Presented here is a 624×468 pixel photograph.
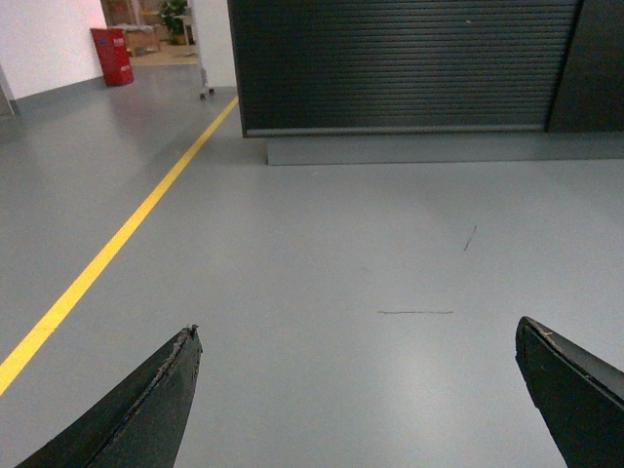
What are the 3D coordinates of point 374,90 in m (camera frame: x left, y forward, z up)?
(-0.216, 1.586, 0.617)

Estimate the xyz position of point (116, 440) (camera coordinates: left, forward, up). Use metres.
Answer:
(0.035, 0.066, -0.034)

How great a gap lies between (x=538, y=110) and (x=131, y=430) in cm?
192.2

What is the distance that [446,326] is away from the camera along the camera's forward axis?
0.915m

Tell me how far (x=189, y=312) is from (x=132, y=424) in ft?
3.121

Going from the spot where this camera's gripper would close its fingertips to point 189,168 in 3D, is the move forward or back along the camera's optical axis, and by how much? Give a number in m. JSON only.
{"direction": "forward", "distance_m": 1.709}

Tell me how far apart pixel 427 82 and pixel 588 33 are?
2.030ft

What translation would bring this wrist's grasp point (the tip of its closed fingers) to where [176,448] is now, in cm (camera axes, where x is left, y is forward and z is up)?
(4.0, -1.5, -2.3)

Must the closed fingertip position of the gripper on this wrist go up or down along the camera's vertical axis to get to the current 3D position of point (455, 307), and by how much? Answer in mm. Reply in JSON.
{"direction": "down", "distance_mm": 139}

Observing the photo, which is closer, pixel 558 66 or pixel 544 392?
pixel 544 392

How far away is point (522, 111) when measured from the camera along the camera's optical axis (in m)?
1.637

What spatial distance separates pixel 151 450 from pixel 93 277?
3.862ft

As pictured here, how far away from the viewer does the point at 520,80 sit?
157.8 centimetres

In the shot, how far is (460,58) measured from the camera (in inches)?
60.36

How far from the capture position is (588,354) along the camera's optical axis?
0.083 m

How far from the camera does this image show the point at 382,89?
5.197ft

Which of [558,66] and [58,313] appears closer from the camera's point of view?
[58,313]

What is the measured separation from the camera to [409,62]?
1.539 metres

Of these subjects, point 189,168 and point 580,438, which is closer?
point 580,438

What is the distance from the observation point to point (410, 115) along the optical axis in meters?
1.634

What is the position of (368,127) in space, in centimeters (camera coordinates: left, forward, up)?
(-19.7, 165.7, 48.7)

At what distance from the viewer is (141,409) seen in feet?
0.239

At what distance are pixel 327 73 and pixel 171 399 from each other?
1634mm

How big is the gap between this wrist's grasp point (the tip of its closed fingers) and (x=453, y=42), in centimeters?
169.3

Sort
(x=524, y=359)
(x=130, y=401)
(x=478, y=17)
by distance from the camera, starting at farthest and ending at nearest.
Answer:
(x=478, y=17)
(x=524, y=359)
(x=130, y=401)

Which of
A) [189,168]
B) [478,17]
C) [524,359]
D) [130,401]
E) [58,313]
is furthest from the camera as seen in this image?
[189,168]

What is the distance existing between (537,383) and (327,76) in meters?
1.626
